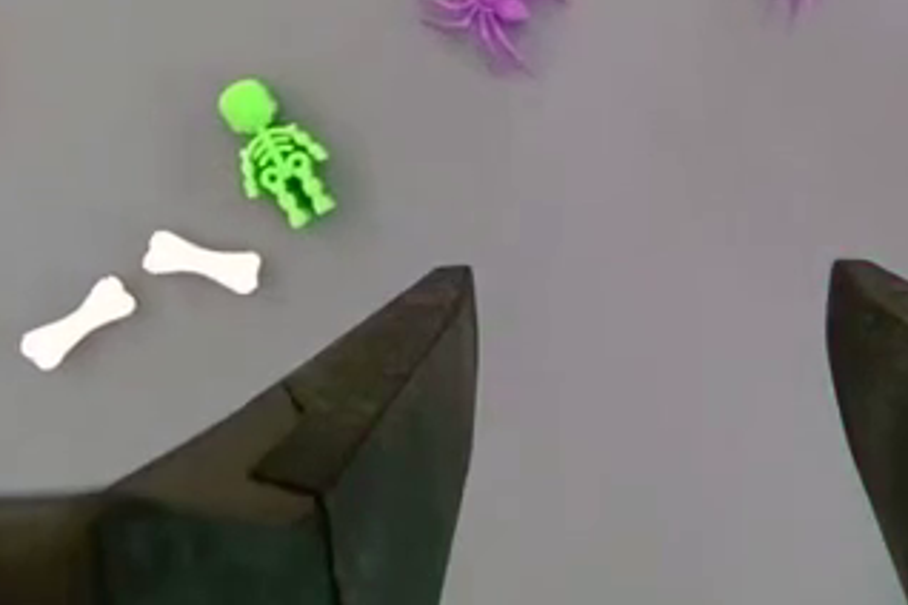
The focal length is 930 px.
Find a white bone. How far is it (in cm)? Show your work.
Pixel: (47, 341)
Edges: (29, 358), (127, 289)
Size in pixels = √((127 - 29)² + (358 - 289)²) = 120 px
Real size ≈ 2.6 cm
Depth = focal length × real size / size in pixels = 930 × 2.6 / 120 = 20.1 cm
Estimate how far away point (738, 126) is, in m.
0.224
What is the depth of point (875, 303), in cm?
9.1
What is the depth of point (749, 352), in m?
0.224
